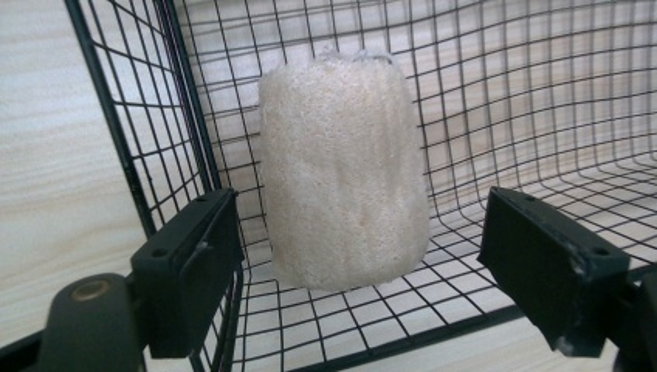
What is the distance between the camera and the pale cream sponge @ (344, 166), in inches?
It's about 4.3 in away.
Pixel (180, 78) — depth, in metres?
Pixel (180, 78) sits about 0.146 m away.
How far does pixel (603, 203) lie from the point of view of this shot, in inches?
It's 8.3 in away.
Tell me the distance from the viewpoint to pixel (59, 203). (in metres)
Somewhere near 0.152 m.
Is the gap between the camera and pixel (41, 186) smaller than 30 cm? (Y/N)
Y
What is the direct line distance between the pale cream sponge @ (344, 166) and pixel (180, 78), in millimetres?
Looks like 89 mm.
